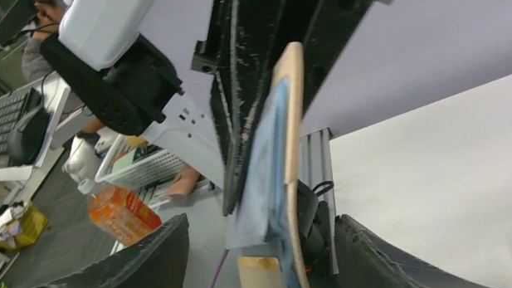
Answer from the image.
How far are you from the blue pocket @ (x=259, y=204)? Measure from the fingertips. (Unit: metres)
0.007 metres
